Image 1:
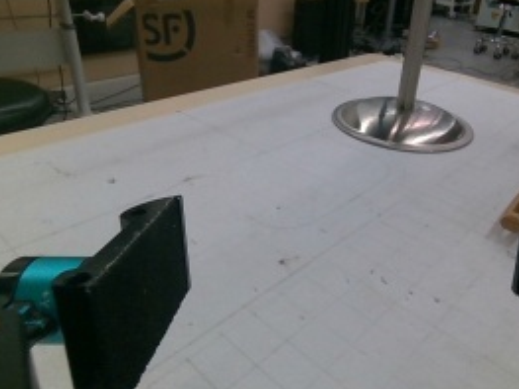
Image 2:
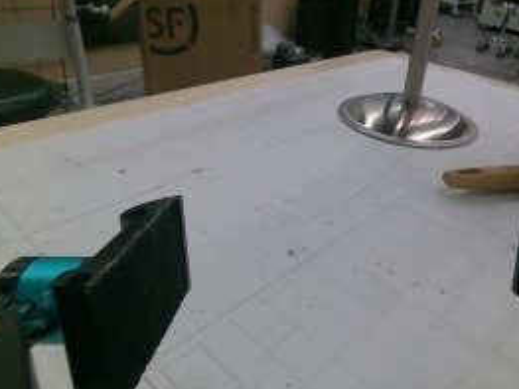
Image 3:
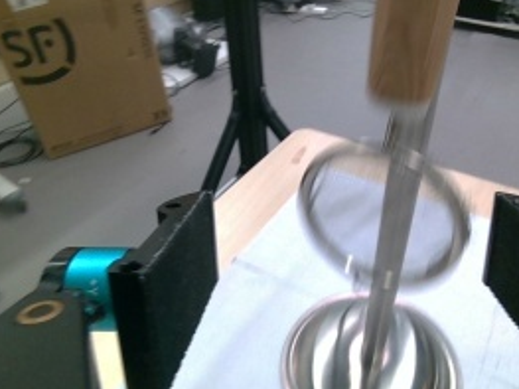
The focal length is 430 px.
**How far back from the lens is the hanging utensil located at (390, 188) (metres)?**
Roughly 0.230 metres

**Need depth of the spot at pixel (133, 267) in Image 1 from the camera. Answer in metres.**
Roughly 0.080 metres

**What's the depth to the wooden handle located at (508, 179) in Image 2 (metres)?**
Roughly 0.311 metres

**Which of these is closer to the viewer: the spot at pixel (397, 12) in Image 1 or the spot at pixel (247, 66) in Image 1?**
The spot at pixel (247, 66) in Image 1

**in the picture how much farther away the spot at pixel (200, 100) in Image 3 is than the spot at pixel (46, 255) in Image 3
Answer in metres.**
Roughly 0.762 metres

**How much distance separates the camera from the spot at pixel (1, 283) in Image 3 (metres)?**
Roughly 1.270 metres

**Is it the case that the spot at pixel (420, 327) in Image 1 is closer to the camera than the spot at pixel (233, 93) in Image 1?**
Yes

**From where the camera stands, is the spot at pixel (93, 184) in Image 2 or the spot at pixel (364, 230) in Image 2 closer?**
The spot at pixel (364, 230) in Image 2

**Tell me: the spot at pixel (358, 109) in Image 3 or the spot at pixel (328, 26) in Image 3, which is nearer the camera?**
The spot at pixel (358, 109) in Image 3

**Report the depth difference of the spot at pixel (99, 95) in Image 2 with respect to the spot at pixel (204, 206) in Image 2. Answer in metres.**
Roughly 1.950 metres

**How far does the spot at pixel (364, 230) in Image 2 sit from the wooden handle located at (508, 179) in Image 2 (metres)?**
Roughly 0.134 metres

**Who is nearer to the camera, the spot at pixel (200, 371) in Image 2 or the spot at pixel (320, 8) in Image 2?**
The spot at pixel (200, 371) in Image 2

